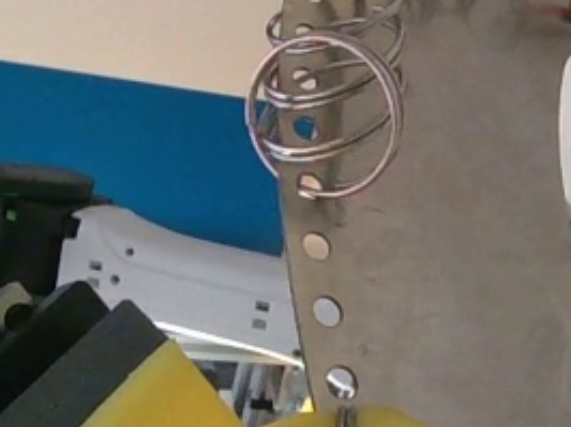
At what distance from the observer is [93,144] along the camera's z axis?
74.6 cm

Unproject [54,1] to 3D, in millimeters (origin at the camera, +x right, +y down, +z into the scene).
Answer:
(-184, -171, 677)

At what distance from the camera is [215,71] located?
723 mm

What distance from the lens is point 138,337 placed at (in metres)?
0.13

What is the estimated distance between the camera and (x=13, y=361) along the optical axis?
0.16m

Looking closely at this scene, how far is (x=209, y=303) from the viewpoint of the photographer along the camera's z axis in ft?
1.61

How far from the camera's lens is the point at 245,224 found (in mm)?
805

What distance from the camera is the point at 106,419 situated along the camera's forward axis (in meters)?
0.11

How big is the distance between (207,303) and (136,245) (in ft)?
0.17

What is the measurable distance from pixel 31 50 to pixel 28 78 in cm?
2.5

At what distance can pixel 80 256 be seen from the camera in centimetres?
50.2

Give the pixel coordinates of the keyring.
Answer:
(481, 260)

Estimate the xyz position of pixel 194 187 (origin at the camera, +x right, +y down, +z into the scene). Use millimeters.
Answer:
(-82, -25, 780)
